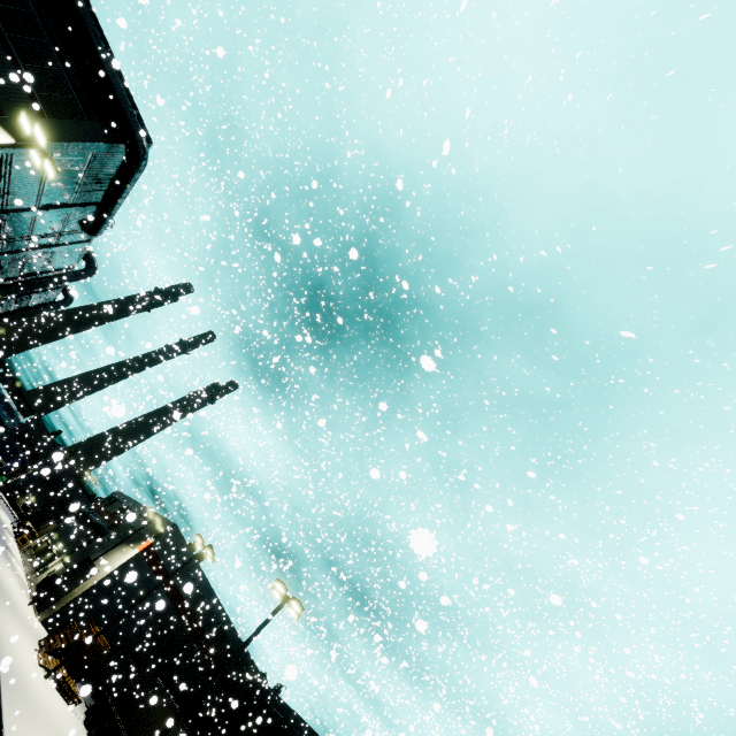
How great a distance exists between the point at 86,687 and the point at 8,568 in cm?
3874

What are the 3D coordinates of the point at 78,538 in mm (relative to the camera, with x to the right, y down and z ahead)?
(-32322, 19085, 41125)

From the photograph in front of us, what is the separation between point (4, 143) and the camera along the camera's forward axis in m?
15.2

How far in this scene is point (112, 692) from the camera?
3134cm

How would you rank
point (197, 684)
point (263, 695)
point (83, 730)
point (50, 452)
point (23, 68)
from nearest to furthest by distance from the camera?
1. point (23, 68)
2. point (83, 730)
3. point (197, 684)
4. point (263, 695)
5. point (50, 452)

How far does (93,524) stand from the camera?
40.2 m

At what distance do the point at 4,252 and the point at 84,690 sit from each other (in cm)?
3422

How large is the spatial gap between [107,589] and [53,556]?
13.8 meters

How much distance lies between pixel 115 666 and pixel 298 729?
713 inches

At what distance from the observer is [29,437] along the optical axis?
244 ft

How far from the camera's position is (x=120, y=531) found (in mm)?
39406

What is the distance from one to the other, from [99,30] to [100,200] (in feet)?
27.1

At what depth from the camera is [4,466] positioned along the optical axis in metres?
71.5

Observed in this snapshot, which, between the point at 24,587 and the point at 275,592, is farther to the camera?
the point at 24,587

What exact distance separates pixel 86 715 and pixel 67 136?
33.3 metres

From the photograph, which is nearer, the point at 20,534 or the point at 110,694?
the point at 110,694

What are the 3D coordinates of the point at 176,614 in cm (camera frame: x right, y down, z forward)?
(-1839, 2369, 3534)

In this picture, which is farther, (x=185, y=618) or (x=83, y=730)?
(x=185, y=618)

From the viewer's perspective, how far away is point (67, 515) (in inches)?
3051

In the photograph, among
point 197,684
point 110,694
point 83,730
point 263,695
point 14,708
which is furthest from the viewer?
point 263,695

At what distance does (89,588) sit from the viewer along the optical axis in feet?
101

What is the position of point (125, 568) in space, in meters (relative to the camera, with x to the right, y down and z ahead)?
(-21.44, 17.77, 32.59)

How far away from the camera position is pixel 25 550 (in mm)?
43281
